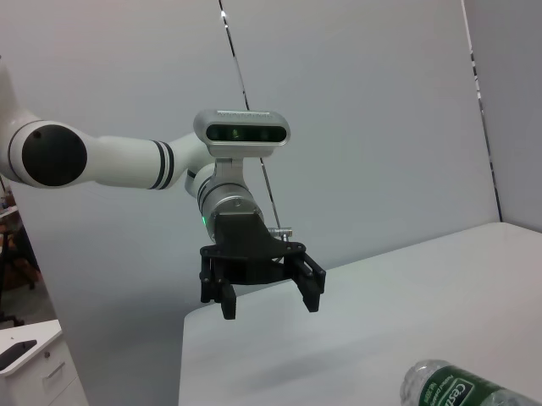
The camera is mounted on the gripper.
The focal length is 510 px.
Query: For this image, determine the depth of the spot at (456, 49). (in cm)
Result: 89.8 centimeters.
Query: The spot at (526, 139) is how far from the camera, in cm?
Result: 82.8 centimeters.
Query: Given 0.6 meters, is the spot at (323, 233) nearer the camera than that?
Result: No.
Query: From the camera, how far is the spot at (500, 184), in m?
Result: 0.937 meters.
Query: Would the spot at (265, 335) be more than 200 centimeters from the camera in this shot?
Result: No.
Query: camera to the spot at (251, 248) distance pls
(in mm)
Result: 490 millimeters.
